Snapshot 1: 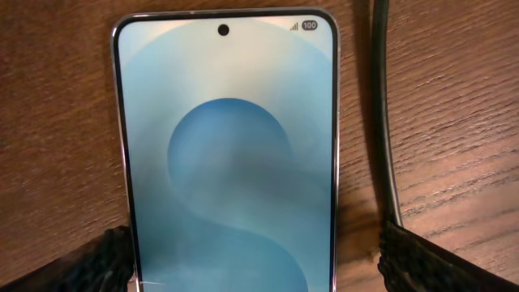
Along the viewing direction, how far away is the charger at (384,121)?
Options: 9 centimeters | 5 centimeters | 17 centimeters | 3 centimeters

9 centimeters

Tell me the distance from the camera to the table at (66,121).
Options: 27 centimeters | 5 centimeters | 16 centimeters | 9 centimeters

9 centimeters

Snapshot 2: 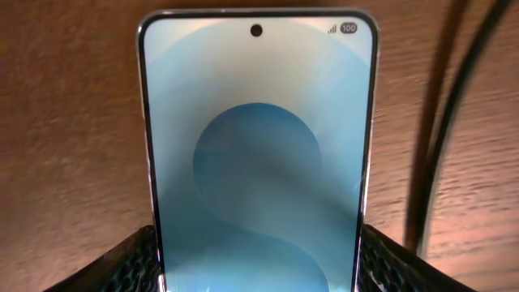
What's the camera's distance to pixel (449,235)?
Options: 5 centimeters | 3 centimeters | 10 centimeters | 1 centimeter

10 centimeters

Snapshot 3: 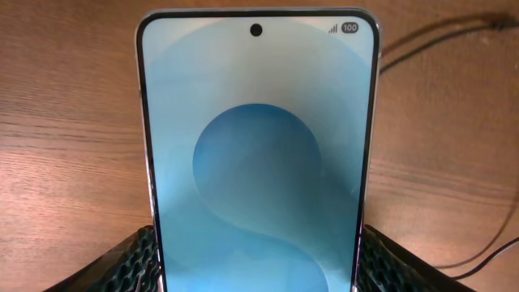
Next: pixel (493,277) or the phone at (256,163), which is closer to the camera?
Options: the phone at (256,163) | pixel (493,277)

the phone at (256,163)

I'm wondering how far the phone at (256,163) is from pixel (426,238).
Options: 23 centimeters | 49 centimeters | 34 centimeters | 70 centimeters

34 centimeters

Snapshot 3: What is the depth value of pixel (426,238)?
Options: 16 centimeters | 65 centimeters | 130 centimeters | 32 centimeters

32 centimeters

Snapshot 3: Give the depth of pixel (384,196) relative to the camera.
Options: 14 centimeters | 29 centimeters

29 centimeters

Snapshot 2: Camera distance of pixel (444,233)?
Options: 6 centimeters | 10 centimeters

10 centimeters

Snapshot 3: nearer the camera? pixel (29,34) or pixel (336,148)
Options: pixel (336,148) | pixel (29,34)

pixel (336,148)

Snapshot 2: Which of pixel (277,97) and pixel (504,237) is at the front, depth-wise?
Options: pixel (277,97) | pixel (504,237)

pixel (277,97)

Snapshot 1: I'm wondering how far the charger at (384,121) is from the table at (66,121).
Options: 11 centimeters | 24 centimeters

11 centimeters

